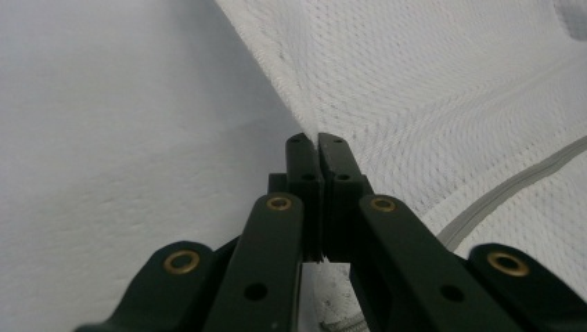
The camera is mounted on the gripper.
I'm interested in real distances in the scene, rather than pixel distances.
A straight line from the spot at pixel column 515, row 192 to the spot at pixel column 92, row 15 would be 24.7 centimetres long.
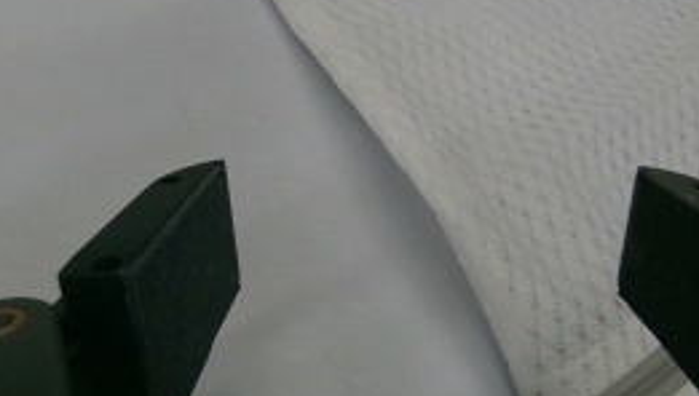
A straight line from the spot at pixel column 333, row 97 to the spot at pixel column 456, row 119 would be 3.8 centimetres long.
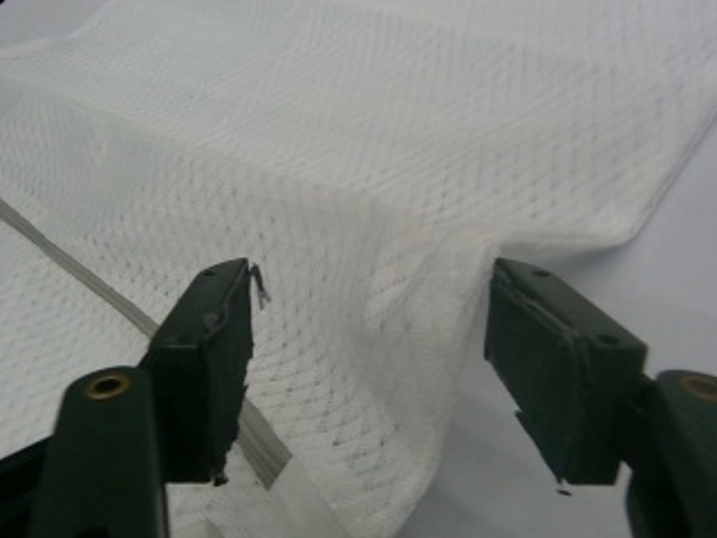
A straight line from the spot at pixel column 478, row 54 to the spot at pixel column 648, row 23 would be 7.3 centimetres long.
